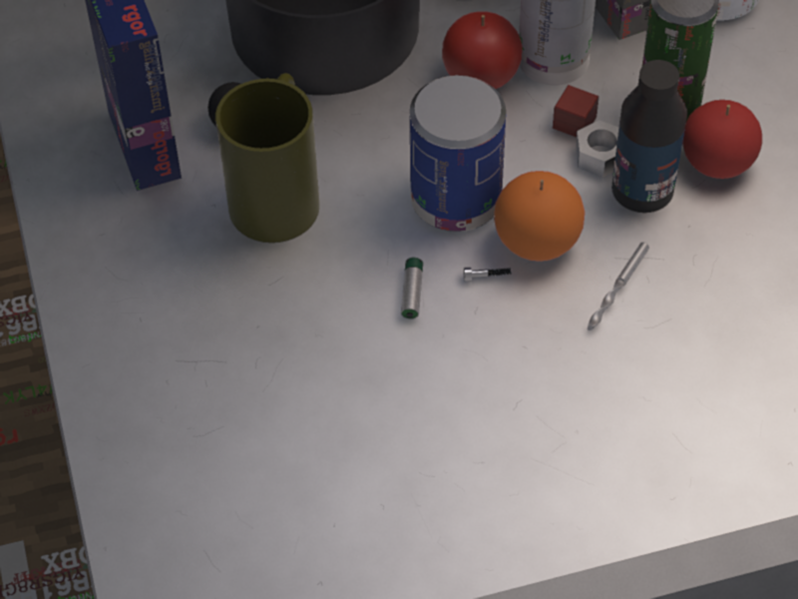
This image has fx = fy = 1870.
Prompt: narrower than 0.03 metres, the mug? Yes or no?
Response: No.

Prompt: Give me the depth of the drill bit. Roughly is fine. Tell me briefly.
Response: Looking through the camera, the drill bit is about 1.5 metres away.

Prompt: Is the can at (x=456, y=152) small enough across to fit a 0.04 metres opening? Yes or no?
Response: No.

Prompt: Distance of the bolt at (x=484, y=273) relative to the mug at (x=274, y=176)? Roughly is fine. Tell me briefly.
Response: The real-world distance between the mug at (x=274, y=176) and the bolt at (x=484, y=273) is approximately 0.2 metres.

